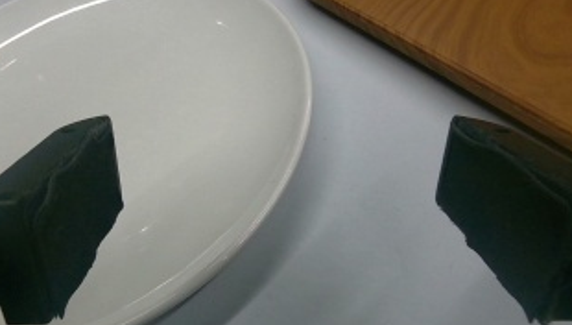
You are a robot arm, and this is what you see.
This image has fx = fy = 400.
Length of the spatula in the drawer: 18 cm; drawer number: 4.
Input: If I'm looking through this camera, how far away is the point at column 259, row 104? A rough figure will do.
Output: 17 cm
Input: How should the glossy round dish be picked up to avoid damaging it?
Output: Gently, by its rim
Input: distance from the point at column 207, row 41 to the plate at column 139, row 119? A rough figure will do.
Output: 6 cm
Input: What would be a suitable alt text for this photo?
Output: A gripper's two dark fingers hover over a white surface with a pale round dish and a wooden item.
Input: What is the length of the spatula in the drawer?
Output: 18 cm
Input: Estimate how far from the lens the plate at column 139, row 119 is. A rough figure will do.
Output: 17 cm
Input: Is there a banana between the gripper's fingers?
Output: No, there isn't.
